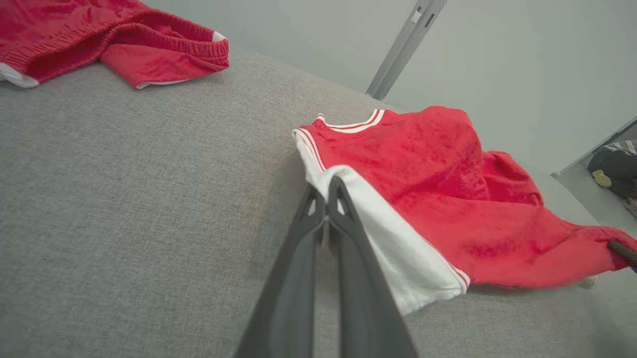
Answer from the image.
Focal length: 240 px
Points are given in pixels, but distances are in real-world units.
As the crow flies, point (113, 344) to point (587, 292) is forty-four centimetres.
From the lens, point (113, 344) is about eleven centimetres away.
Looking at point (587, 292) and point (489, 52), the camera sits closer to point (587, 292).
